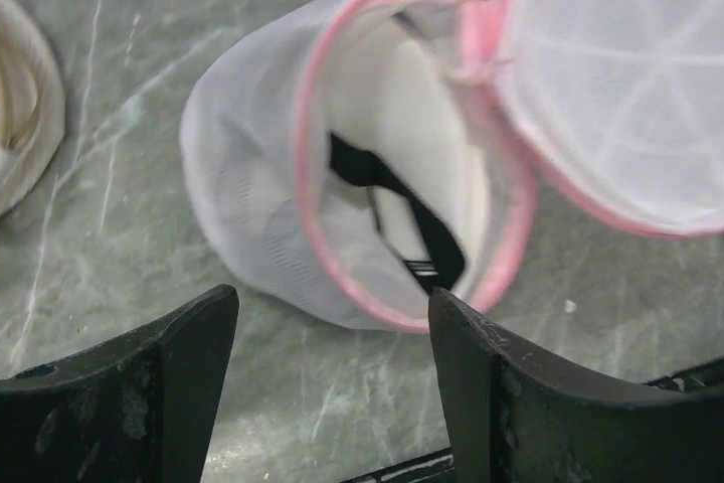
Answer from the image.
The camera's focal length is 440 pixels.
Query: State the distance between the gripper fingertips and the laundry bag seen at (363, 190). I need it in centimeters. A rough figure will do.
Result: roughly 8 centimeters
